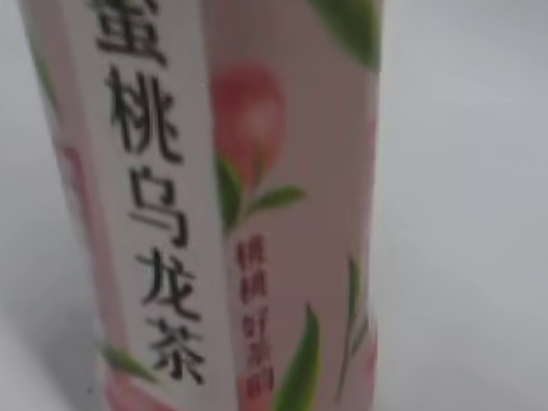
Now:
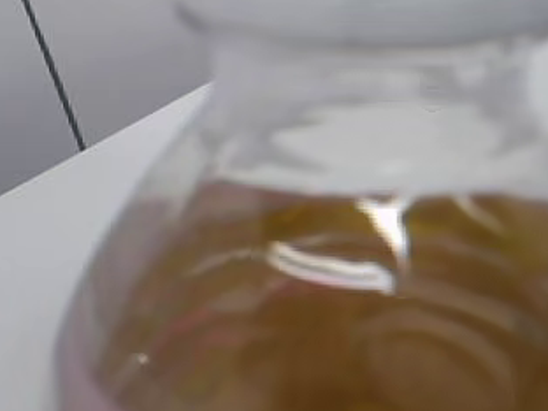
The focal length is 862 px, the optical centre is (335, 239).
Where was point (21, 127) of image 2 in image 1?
out of view
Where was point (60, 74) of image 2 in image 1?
out of view
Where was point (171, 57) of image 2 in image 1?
out of view
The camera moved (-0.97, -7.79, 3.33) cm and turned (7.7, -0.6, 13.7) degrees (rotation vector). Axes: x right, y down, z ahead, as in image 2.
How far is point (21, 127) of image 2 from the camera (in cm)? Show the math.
Match in image 1: out of view, so can't triangulate
Depth by eye ≈ 56.8 cm
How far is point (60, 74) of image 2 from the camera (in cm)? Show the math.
Match in image 1: out of view, so can't triangulate
Depth by eye ≈ 57.7 cm
